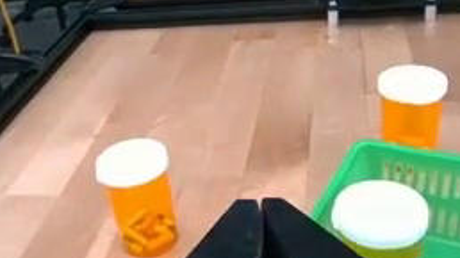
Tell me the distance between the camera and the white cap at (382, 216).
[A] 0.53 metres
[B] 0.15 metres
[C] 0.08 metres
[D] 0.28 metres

[D]

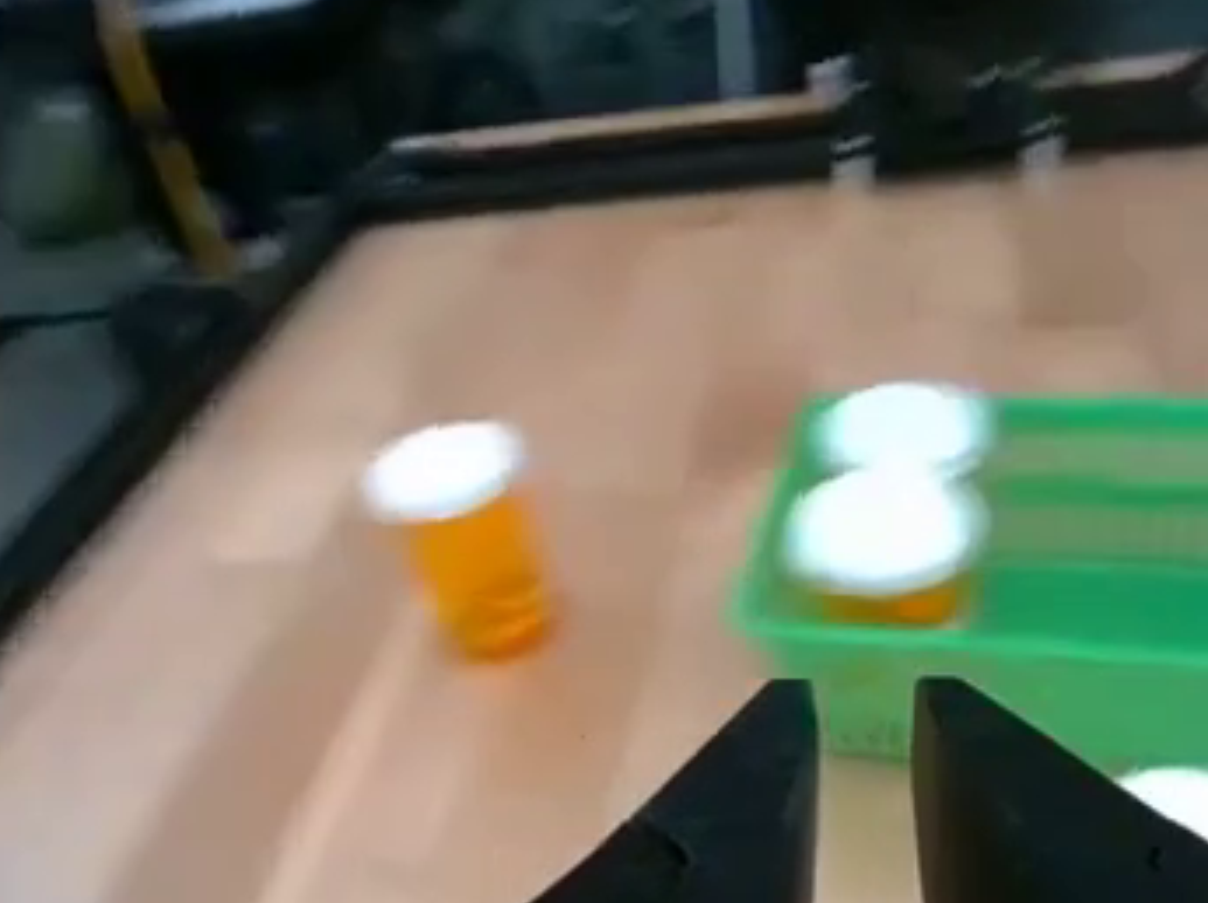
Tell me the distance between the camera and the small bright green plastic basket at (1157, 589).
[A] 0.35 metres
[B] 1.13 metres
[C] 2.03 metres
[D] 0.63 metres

[A]

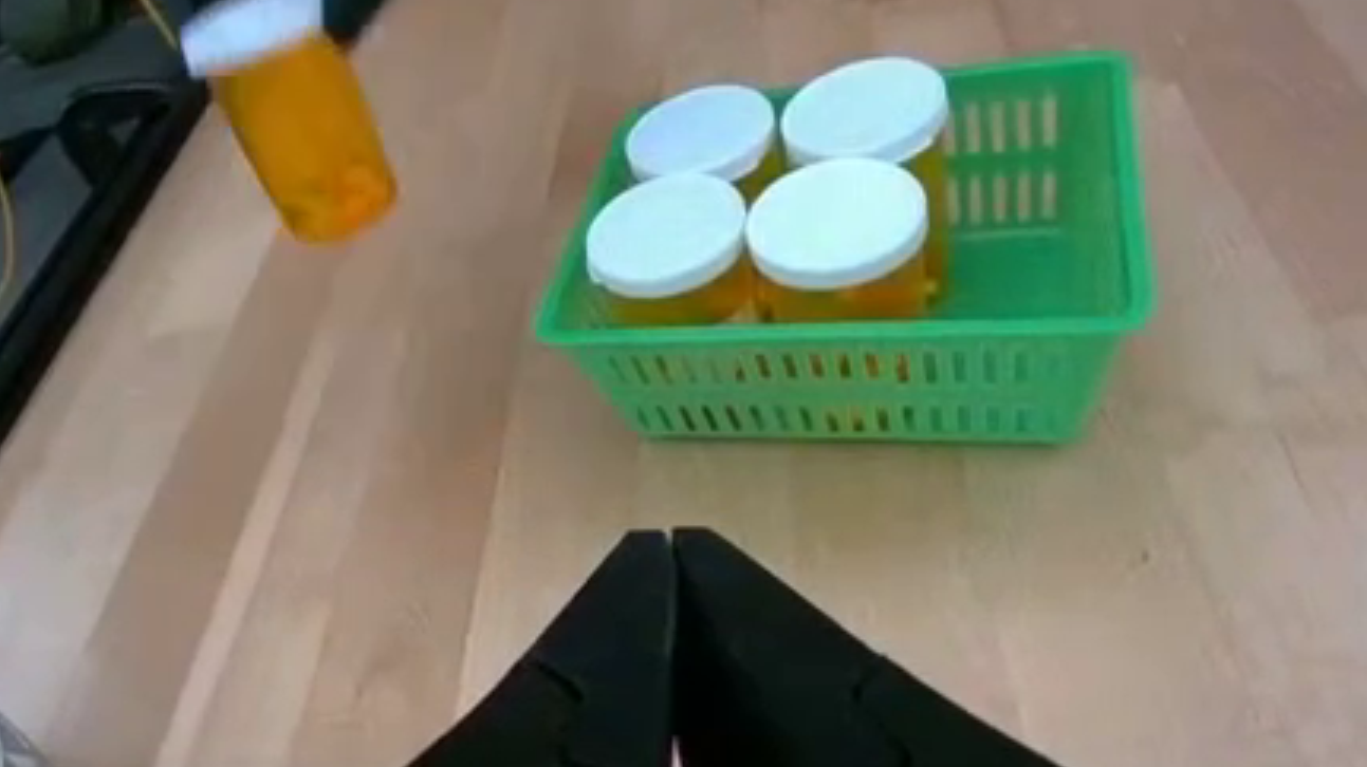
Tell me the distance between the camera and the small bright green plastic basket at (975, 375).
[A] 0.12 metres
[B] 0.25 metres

[B]

